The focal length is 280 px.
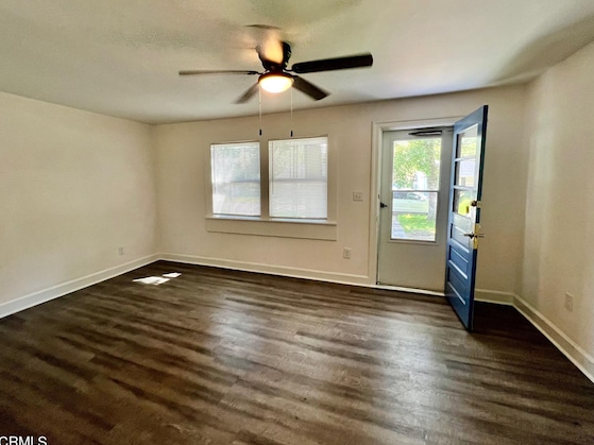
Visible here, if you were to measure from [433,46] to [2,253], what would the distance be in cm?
447

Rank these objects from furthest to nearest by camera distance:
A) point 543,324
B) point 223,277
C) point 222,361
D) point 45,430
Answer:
point 223,277 → point 543,324 → point 222,361 → point 45,430

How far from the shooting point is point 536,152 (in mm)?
2817

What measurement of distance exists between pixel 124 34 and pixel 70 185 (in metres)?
2.59

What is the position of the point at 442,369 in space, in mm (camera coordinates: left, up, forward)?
(-1062, -1075, 2181)

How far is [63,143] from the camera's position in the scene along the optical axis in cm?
325

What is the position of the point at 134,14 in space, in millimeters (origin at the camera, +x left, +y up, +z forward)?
(931, 1189, 1476)

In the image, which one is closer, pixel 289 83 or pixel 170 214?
pixel 289 83

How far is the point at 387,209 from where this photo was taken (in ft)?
12.1

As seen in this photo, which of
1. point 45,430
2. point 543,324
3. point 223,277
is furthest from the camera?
point 223,277

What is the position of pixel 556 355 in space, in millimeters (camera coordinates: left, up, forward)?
(-2028, -1037, 2379)

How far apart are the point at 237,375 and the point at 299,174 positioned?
2613 millimetres

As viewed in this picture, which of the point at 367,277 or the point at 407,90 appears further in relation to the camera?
the point at 367,277

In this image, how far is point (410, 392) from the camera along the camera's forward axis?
1.95m

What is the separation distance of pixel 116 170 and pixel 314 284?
3.34 m

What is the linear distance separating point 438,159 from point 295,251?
217 centimetres

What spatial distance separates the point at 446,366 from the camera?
2.21m

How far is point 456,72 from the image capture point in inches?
99.1

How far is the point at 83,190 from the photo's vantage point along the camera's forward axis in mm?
3545

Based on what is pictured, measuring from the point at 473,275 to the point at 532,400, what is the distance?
98cm

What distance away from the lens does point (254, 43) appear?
1836 mm

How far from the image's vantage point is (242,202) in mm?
4310

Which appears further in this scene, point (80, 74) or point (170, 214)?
point (170, 214)
